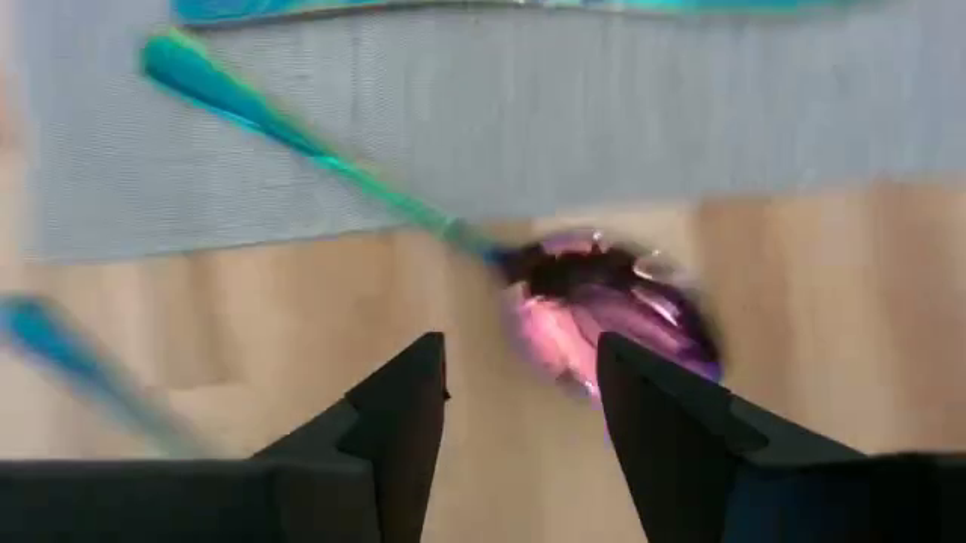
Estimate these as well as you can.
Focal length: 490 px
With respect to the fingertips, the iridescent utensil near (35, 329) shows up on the left side of the frame.
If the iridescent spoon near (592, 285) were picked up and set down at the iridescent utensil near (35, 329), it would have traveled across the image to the left.
